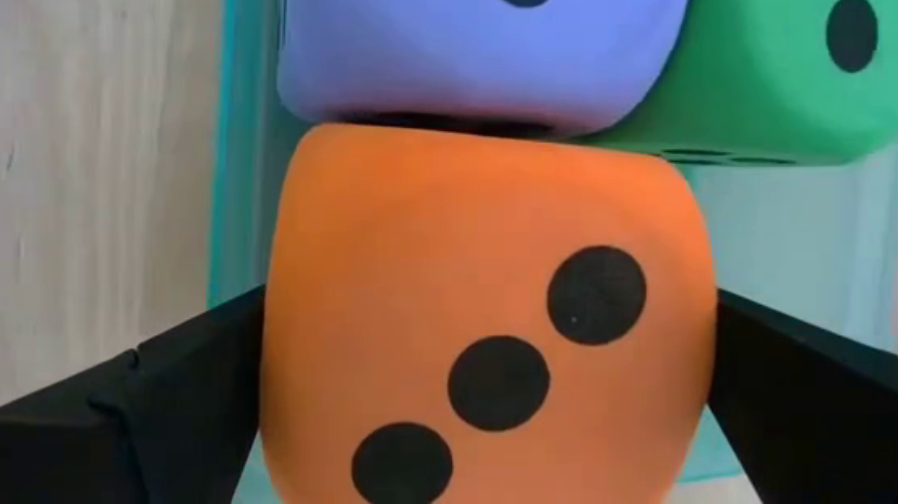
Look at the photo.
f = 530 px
The orange die at [490, 323] sits 0.026 meters from the gripper's fingertips.
